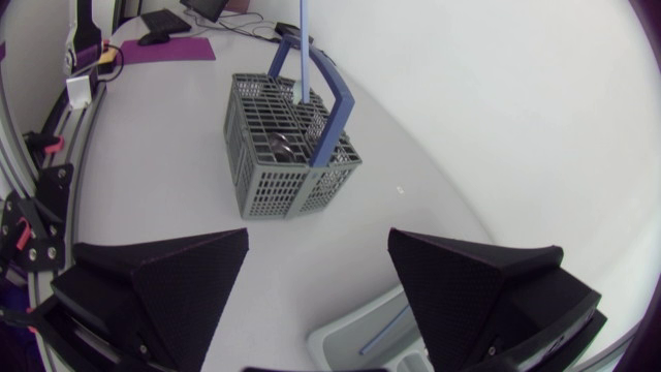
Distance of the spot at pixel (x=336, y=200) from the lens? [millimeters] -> 419
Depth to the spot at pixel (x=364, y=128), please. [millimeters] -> 655
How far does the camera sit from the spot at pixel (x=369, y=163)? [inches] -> 21.3
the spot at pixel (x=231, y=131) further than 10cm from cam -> yes
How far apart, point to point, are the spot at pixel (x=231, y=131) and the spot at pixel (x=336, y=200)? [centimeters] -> 21.6
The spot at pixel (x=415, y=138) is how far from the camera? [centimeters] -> 77.2
